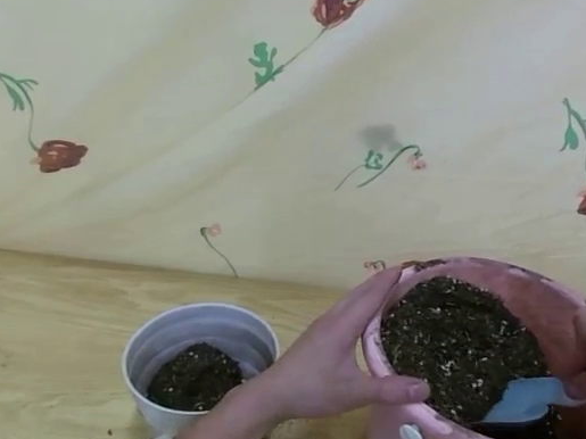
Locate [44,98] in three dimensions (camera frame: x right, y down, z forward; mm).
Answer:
(-262, -142, 599)

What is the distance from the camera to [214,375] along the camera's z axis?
0.536 m

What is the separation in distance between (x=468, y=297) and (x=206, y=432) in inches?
10.32

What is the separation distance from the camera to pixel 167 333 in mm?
518

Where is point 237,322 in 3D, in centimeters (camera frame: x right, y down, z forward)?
(-5.2, 10.9, 52.0)

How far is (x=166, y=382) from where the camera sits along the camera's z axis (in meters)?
0.517

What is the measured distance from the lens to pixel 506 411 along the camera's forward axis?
1.436 feet

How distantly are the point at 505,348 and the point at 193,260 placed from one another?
0.419m

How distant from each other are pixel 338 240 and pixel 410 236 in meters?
0.091

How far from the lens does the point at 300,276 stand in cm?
73.6

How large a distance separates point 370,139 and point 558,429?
0.361 metres

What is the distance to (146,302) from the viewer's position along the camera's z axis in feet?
2.257

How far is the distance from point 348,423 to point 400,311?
16.2 cm

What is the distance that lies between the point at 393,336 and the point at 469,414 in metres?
0.093

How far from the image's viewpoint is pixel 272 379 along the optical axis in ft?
1.258

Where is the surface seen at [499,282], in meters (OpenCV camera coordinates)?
(0.194, 0.066, 0.490)

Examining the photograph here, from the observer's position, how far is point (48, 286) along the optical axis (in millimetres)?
705

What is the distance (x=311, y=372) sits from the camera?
1.237 feet
